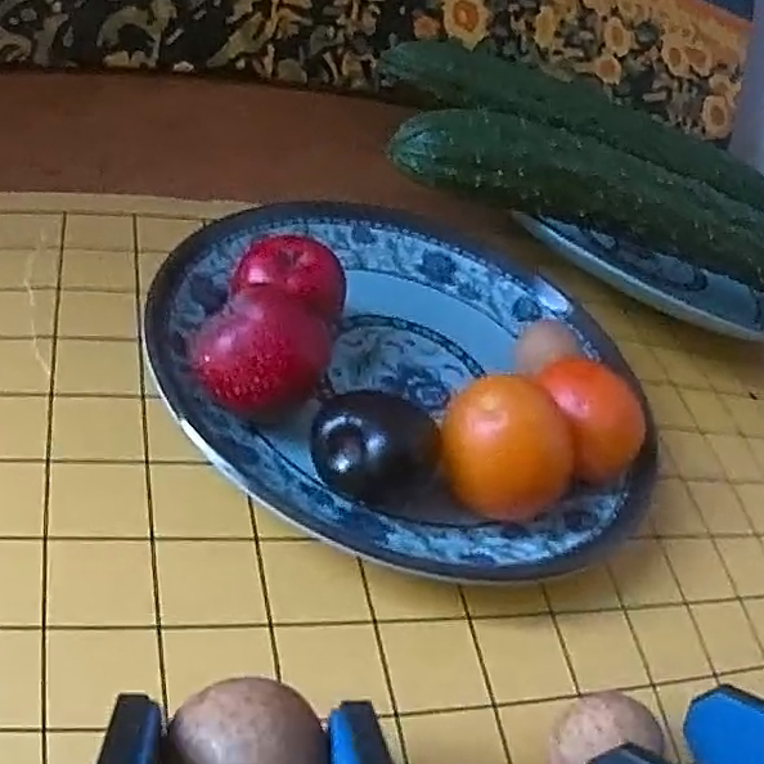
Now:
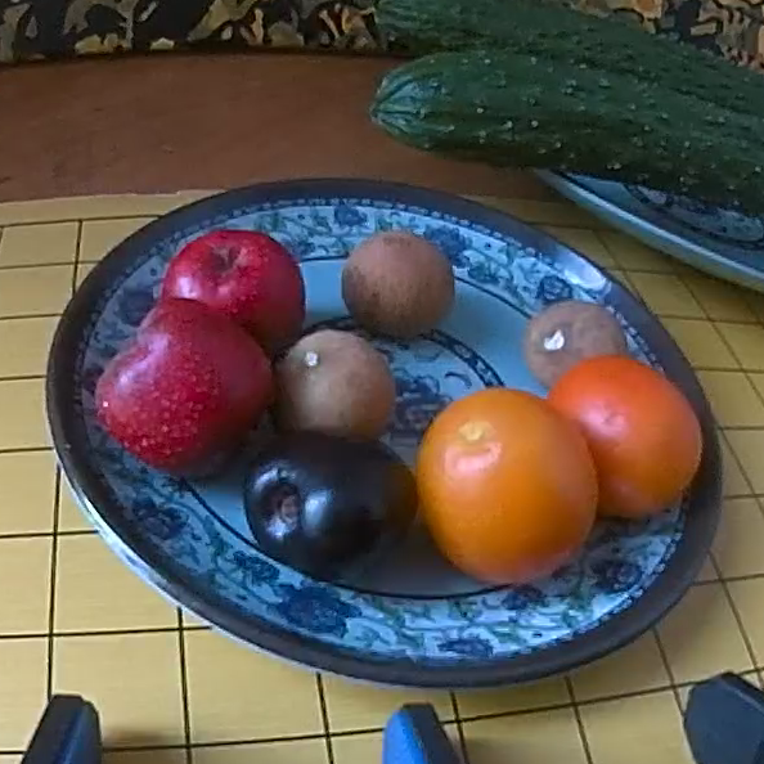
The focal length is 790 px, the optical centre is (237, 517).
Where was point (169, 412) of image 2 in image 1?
[263, 366]
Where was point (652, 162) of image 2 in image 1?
[610, 213]
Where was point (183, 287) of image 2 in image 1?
[256, 276]
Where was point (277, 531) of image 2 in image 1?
[340, 465]
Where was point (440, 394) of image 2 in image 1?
[441, 380]
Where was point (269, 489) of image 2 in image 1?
[336, 431]
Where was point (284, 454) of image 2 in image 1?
[344, 408]
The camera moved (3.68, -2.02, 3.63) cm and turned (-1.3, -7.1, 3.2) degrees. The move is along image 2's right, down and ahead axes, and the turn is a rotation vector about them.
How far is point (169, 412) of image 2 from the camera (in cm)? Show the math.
Match in image 1: (263, 366)
Lens distortion: small
Without the rotation = (263, 366) rotated by (1.3, 7.1, -3.2) degrees = (353, 342)
Parallax in x = 353 - 169 = 184 px
Pixels from centre = 353 - 237 = 116 px
Depth = (focal length * move right - pixels from centre * move ahead) / parallax = (790 * 3.68 - 116 * 3.63) / 184 = (2907.2 - 421.08) / 184 = 2486.12 / 184 = 13.5 cm
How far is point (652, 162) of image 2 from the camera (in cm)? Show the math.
Match in image 1: (610, 213)
Lens distortion: too large to triangulate
Estimated depth: about 18.5 cm
